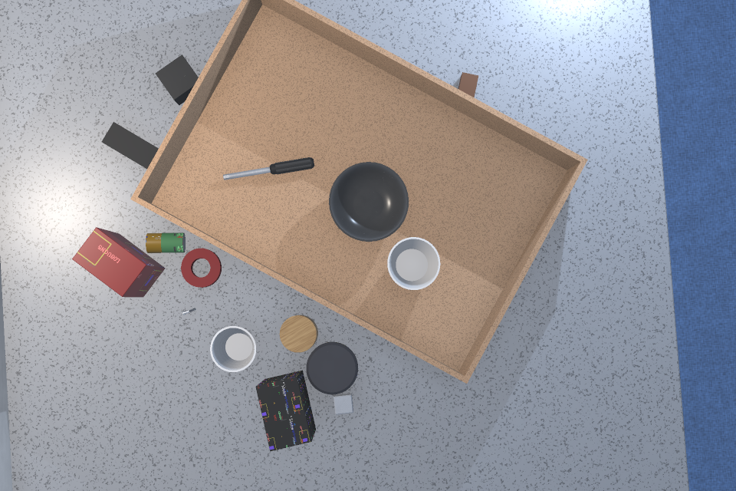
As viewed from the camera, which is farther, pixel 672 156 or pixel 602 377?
pixel 672 156

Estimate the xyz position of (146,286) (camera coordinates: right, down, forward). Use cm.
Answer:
(-36.0, 6.7, 186.4)

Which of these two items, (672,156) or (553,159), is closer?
(553,159)

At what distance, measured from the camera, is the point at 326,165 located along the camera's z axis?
1914 mm

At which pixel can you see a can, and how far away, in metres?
(332,368), 1.865 metres

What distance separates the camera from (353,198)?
1907mm

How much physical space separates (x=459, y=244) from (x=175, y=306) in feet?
1.59

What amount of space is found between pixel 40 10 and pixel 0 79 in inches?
5.28

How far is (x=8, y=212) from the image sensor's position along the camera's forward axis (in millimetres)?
1909

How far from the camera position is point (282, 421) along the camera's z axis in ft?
5.66

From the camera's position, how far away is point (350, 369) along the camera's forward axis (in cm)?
186.6

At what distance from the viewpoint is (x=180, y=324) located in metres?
1.90

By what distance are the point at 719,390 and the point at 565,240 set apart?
3.376ft

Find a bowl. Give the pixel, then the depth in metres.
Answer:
[369,202], 1.907 metres

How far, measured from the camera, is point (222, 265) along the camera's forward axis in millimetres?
1907

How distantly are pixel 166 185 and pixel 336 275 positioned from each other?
12.66 inches

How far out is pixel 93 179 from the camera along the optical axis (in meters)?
1.91

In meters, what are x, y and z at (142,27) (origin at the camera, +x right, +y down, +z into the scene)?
(-0.380, -0.367, 1.926)
